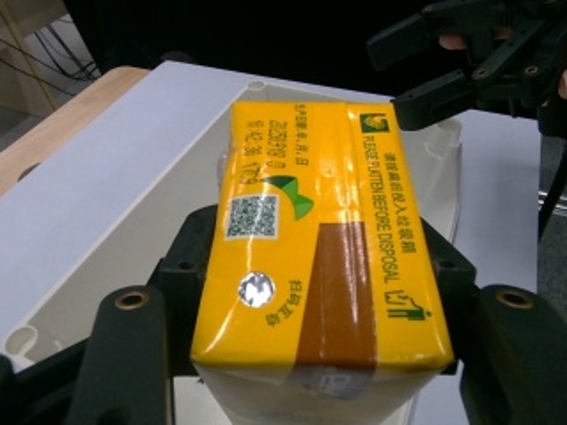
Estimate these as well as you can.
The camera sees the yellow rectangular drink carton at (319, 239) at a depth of 0.076 m.
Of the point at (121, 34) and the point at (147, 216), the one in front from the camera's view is the point at (147, 216).
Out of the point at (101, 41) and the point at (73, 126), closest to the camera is the point at (73, 126).
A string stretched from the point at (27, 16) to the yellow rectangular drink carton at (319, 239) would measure 1.700 m.
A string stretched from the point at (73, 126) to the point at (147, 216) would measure 0.309 m.
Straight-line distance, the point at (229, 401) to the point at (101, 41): 1.509 m.
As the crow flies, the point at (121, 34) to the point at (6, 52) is 0.430 m.
